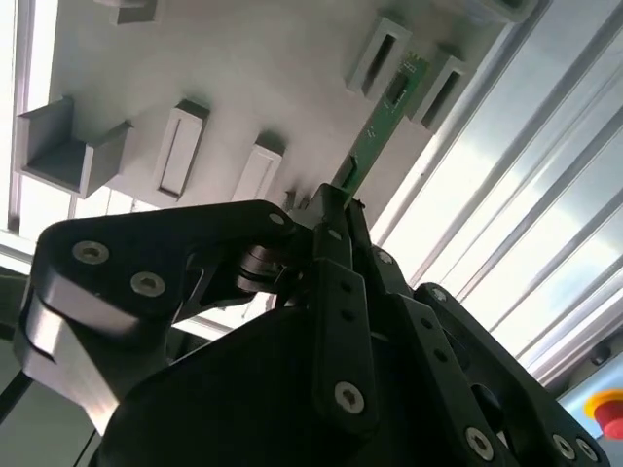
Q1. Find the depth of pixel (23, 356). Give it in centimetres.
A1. 8.1 cm

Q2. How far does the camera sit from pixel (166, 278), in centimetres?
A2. 7.8 cm

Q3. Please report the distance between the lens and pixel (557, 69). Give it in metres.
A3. 0.203 m

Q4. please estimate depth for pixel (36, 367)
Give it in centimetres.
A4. 8.0 cm

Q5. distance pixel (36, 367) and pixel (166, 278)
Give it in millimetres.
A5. 34 mm

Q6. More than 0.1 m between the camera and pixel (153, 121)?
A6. Yes

